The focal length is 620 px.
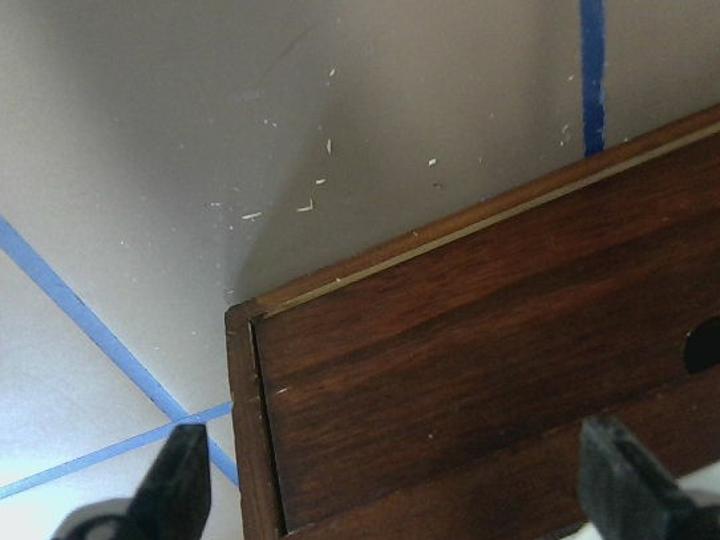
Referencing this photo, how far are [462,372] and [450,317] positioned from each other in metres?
0.03

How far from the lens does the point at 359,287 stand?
0.27m

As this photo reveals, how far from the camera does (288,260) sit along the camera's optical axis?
278mm

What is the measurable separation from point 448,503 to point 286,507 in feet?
0.18

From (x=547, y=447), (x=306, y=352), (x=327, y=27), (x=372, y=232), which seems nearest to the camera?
(x=547, y=447)

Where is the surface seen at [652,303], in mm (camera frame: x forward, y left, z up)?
(217, -102, -12)

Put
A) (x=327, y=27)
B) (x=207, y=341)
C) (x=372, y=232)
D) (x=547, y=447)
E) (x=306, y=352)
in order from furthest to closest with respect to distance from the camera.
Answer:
(x=207, y=341) > (x=372, y=232) > (x=306, y=352) > (x=327, y=27) > (x=547, y=447)

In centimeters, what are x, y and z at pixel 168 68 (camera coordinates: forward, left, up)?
(20.9, 6.5, 6.8)

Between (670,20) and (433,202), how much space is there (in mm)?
115

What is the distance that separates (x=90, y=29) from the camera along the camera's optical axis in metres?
0.20

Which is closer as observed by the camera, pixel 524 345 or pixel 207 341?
pixel 524 345

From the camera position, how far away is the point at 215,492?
393mm

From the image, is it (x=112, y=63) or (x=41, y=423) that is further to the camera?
(x=41, y=423)

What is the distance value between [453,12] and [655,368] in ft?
0.45

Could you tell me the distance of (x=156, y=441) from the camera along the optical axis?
34.3cm

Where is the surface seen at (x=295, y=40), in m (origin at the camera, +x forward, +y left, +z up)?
(0.213, 0.022, 0.079)

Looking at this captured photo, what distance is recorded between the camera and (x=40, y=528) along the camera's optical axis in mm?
374

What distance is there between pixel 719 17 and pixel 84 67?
0.24 metres

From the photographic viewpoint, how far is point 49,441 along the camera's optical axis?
32.3 centimetres

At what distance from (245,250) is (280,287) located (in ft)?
0.08

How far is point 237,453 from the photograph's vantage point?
0.750ft

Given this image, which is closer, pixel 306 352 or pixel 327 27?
pixel 327 27

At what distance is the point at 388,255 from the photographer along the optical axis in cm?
27.4
